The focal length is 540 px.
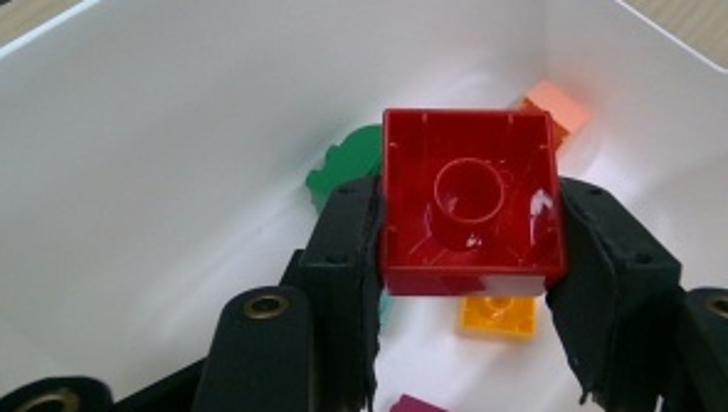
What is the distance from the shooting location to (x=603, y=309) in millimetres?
74

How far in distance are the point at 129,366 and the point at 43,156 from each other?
10.0 centimetres

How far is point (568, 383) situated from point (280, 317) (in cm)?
20.0

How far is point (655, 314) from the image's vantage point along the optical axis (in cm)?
7.0

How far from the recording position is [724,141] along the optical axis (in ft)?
0.723

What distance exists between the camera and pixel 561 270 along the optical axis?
8.6cm

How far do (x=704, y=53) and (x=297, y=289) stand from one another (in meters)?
0.218

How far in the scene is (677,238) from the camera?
250 mm

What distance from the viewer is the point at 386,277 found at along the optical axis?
0.303ft

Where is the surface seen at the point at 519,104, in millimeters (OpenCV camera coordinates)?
(80, -52, 269)

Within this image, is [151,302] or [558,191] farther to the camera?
[151,302]

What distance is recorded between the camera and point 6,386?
13.7 cm

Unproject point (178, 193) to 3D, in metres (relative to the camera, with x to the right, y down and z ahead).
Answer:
(-0.069, -0.005, 0.210)

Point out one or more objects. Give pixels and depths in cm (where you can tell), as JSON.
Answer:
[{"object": "salmon brick", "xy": [558, 109]}, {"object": "red brick", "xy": [467, 201], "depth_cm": 9.9}]

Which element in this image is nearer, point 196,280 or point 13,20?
point 196,280

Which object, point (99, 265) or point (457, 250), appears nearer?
point (457, 250)

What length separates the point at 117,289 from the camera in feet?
0.679
